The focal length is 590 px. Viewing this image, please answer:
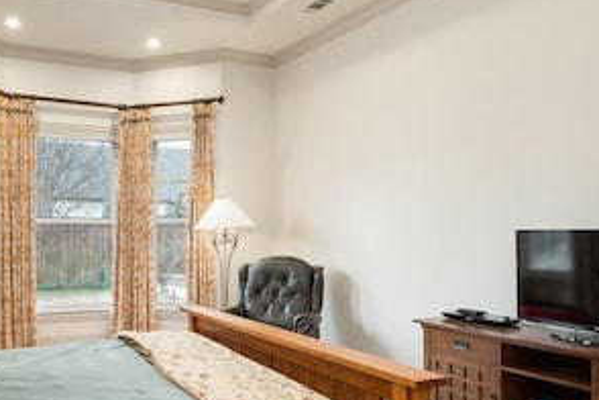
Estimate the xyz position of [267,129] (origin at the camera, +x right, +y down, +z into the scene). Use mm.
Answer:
(-342, -659, 5735)

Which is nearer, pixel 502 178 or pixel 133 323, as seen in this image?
pixel 502 178

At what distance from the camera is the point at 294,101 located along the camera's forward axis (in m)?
5.55

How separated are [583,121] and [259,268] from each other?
8.41 ft

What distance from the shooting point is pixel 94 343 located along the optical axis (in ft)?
8.44

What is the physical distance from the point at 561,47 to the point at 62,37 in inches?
149

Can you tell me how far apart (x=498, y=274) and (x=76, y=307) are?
3.64 metres

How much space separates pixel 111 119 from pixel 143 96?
1.28 ft

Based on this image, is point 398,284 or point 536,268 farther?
point 398,284

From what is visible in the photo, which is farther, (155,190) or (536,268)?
(155,190)

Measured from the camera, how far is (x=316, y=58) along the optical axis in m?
5.30

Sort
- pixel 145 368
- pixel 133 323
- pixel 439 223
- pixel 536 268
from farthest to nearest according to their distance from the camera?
1. pixel 133 323
2. pixel 439 223
3. pixel 536 268
4. pixel 145 368

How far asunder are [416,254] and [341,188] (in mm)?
965

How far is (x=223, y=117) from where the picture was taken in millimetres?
5485

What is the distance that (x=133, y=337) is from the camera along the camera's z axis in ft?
8.31

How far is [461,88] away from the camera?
4.05 m

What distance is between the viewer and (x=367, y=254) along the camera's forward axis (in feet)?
15.3

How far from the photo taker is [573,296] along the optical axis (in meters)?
3.15

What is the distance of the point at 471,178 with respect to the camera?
12.9ft

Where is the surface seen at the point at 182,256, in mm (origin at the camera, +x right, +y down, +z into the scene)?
(-1171, 557, 5624)

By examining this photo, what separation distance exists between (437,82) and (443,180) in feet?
2.19

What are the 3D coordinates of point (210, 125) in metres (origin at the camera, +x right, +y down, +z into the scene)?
(-0.85, -0.67, 5.42)

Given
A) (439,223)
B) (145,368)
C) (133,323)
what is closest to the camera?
(145,368)
